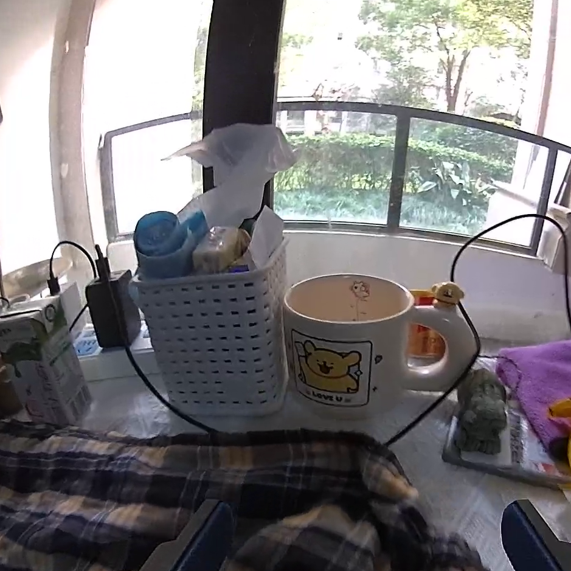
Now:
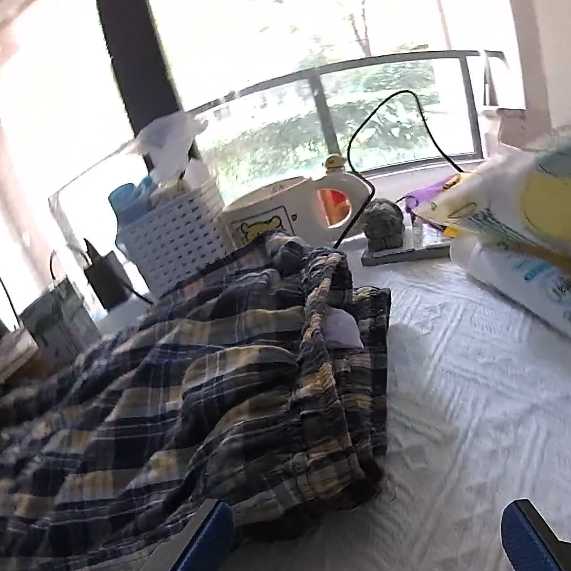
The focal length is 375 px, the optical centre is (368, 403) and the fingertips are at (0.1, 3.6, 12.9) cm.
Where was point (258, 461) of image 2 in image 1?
out of view
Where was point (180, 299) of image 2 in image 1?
[213, 471]
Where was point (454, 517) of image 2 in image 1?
out of view
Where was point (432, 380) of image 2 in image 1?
out of view
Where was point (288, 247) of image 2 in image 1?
[407, 518]
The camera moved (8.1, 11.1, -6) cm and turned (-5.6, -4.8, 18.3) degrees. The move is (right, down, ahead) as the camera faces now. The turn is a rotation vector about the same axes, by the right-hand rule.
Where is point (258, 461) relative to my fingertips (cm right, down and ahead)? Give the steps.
Same point in image 1: out of view, so can't triangulate
Estimated depth ~ 13.4 cm
Right of the camera ~ -4.1 cm
Down from the camera ~ 2.2 cm
From the fingertips = (right, down, depth) - fingertips = (-4.1, 2.2, 13.4) - (0.1, 3.6, 12.9) = (-4.2, -1.4, 0.5) cm
If I closed now, would that point be between the fingertips? maybe
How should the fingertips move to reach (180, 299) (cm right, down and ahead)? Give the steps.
Same point in image 1: (213, 471)
Lens distortion: too large to triangulate
Estimated depth ~ 22.7 cm
Right of the camera ~ -12.9 cm
Down from the camera ~ -7.1 cm
From the fingertips = (right, down, depth) - fingertips = (-12.9, -7.1, 22.7) - (0.1, 3.6, 12.9) = (-13.0, -10.7, 9.8) cm
If I closed now, would that point be between the fingertips? no
